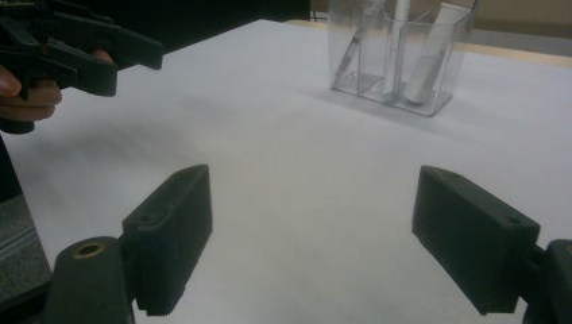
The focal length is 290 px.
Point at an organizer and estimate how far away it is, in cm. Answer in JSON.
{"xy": [395, 38], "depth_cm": 26.8}
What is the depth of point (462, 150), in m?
0.247
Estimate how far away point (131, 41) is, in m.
0.256
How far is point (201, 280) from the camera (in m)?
0.179
